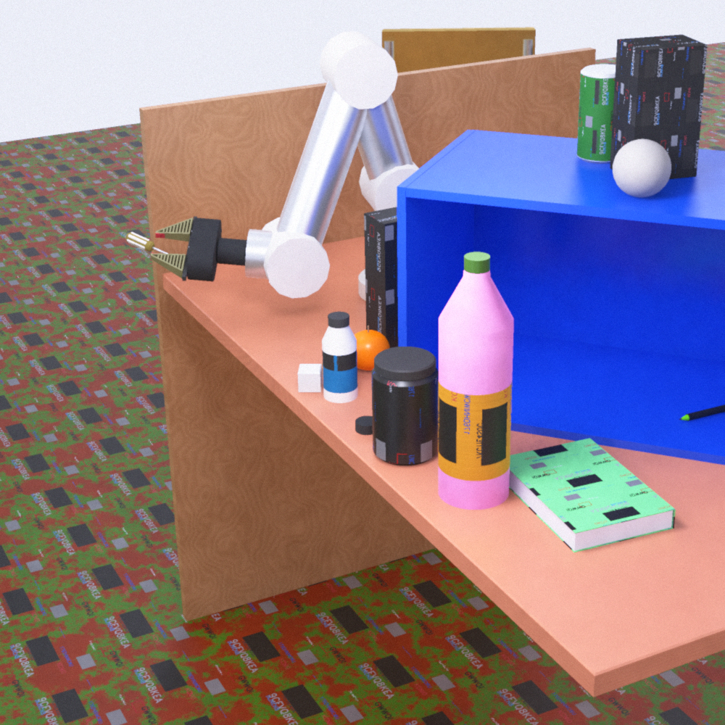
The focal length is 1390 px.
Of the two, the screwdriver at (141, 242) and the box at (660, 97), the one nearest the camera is the box.
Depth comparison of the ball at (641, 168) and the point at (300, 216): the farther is the point at (300, 216).
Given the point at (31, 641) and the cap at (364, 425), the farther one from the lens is the point at (31, 641).
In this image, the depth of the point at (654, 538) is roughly 1.62 m.
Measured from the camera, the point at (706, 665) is 2.59 m away.
